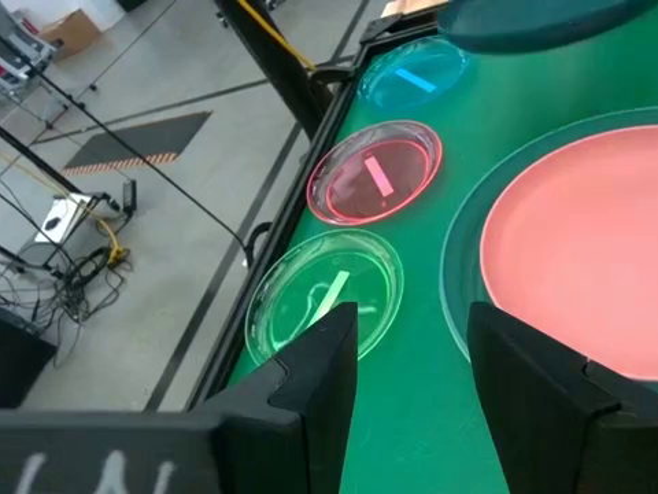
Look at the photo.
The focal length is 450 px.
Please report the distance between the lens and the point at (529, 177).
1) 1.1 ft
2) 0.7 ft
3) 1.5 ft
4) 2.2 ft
1) 1.1 ft
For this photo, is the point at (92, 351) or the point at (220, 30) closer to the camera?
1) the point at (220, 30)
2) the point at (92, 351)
2) the point at (92, 351)
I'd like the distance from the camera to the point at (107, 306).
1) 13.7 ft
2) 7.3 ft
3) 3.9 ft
2) 7.3 ft
